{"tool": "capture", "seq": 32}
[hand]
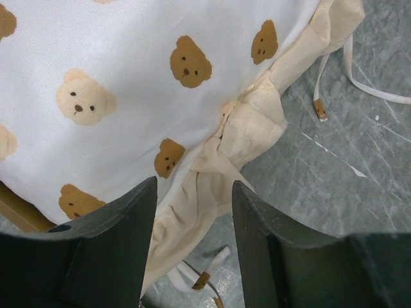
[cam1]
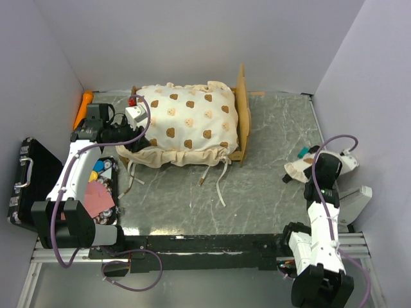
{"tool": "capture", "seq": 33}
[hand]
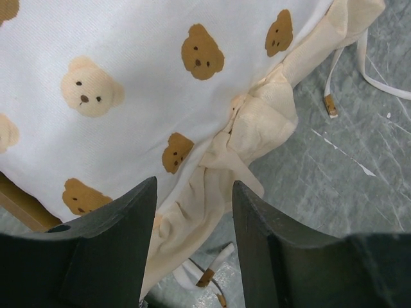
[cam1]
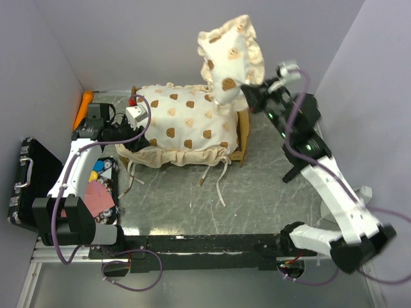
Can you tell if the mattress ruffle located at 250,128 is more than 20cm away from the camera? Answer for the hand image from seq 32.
yes

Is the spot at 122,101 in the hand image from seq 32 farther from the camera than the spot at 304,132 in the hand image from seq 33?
no

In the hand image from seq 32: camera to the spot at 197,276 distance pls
32.6cm

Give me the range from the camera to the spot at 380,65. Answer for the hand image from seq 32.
37.5cm

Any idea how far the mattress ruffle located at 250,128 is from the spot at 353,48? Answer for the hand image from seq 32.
26.6cm

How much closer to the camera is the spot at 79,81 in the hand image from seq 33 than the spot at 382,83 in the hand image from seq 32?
20.9cm

